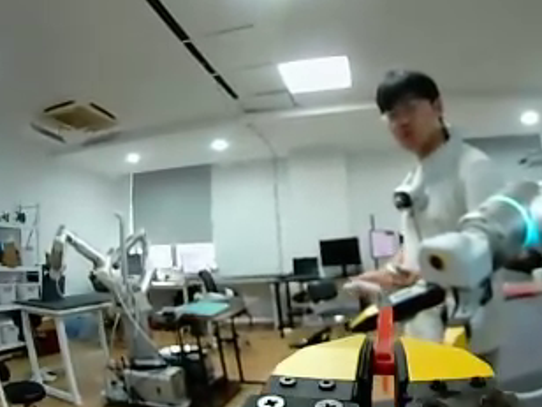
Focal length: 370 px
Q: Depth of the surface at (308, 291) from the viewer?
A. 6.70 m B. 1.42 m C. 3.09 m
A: C
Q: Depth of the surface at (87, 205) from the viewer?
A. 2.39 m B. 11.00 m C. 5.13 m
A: C
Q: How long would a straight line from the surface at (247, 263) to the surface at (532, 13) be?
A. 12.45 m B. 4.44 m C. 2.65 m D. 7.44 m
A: B
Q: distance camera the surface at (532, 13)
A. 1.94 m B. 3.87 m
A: A
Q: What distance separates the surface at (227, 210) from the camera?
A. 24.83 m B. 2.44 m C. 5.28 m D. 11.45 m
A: C
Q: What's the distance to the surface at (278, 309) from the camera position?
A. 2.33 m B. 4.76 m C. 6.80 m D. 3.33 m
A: B
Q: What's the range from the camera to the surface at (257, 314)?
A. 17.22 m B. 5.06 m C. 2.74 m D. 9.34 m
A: B
